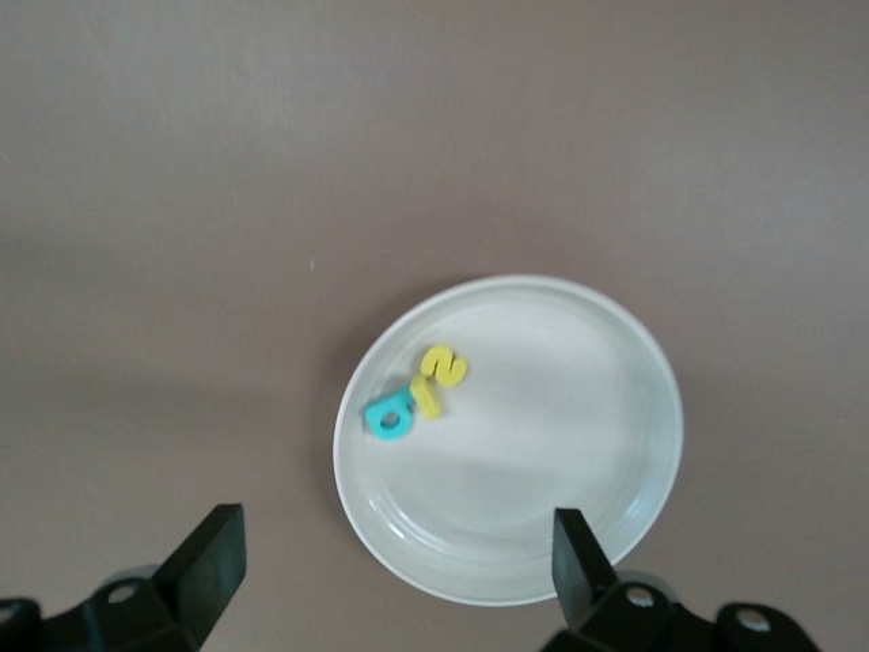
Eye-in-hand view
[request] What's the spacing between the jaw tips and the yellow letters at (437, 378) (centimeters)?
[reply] 13.8 centimeters
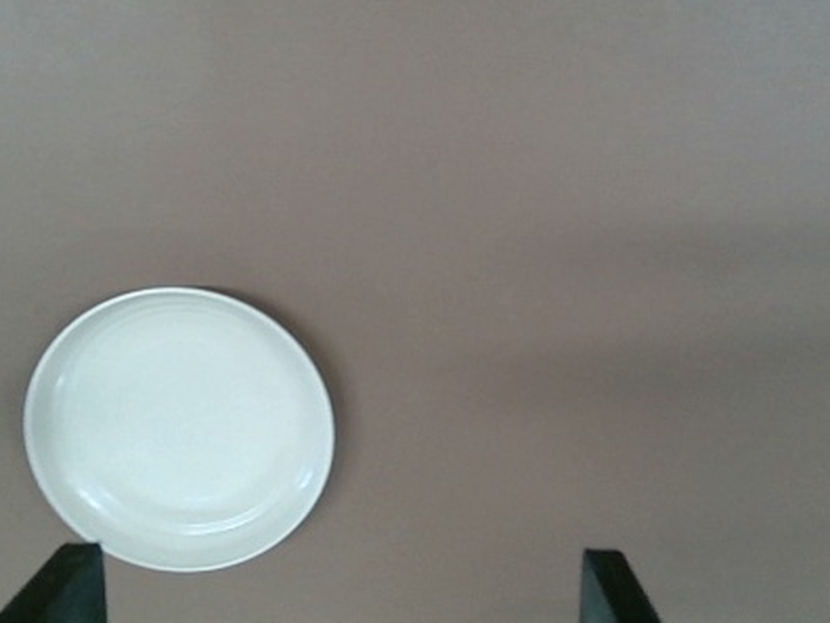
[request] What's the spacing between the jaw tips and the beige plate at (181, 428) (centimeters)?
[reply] 41.3 centimeters
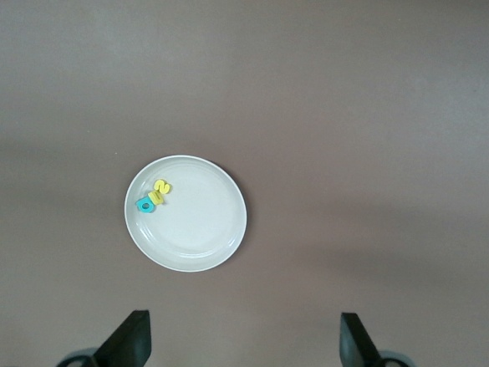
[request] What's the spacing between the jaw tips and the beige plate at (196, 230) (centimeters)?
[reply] 40.7 centimeters
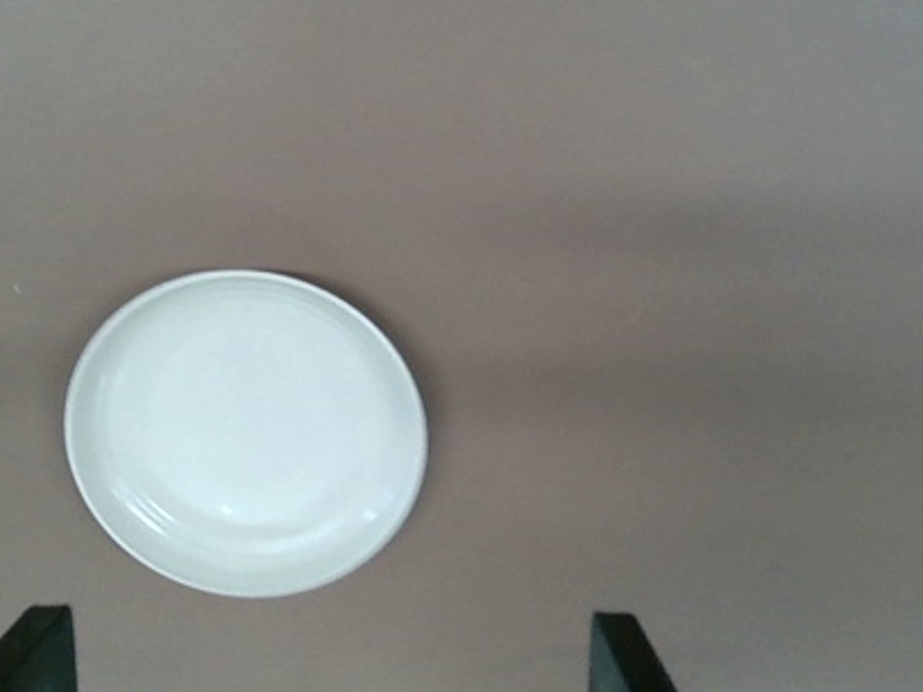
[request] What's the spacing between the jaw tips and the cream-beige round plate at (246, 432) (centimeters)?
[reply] 35.5 centimeters
